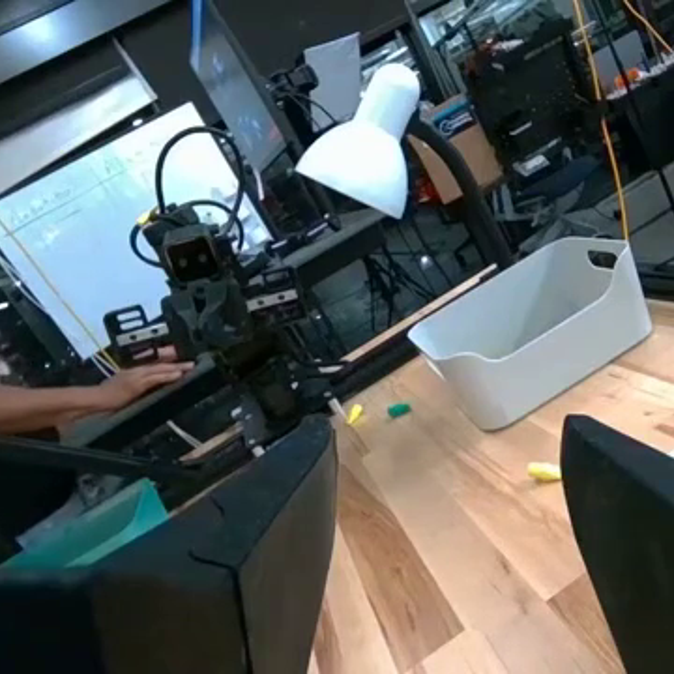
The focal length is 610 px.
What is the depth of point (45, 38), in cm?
309.3
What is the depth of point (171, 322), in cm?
54.6
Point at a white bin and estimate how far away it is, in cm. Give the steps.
Location: (491, 364)
Opposite edges: (448, 384), (633, 268)
Size in pixels = sqrt((633 - 448)^2 + (384 - 268)^2) = 218 px
True size ≈ 18.3 cm
Distance = focal length * true size / size in pixels = 610 * 18.3 / 218 = 51.2 cm
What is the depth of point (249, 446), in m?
0.726
